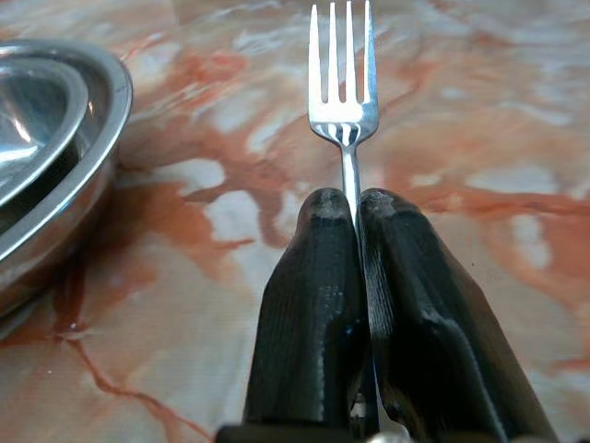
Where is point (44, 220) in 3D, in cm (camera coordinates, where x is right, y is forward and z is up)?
(-7.0, 10.4, 0.0)

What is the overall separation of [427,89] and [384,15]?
11.1cm

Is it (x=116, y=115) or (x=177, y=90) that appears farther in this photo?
(x=177, y=90)

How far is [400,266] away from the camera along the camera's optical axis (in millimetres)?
65

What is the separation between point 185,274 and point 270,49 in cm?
18.5

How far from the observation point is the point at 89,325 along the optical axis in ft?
0.431

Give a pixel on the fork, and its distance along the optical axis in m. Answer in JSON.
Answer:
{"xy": [343, 111], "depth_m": 0.139}

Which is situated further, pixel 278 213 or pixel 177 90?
pixel 177 90

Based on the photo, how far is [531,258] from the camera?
13.2 centimetres

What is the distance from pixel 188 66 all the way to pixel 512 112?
200mm

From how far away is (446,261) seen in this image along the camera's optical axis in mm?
66

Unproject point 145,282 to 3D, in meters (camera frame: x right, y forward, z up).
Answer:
(-0.056, 0.141, -0.023)

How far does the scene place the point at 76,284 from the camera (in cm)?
14.3

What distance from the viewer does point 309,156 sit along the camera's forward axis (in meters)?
0.180

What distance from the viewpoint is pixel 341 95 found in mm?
153

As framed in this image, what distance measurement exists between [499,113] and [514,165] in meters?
0.040

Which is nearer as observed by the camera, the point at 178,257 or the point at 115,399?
the point at 115,399

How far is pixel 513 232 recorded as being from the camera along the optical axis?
140mm
